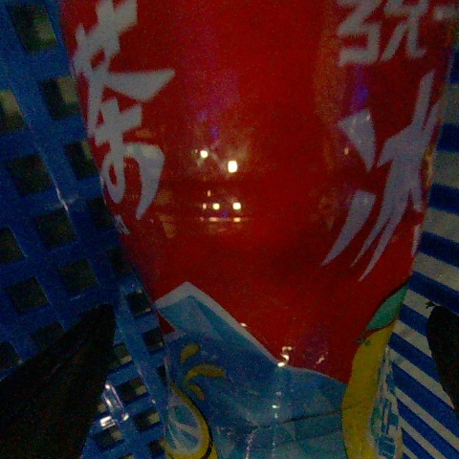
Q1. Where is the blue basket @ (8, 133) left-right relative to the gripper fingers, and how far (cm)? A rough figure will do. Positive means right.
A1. -6

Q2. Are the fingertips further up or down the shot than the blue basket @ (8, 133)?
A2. down

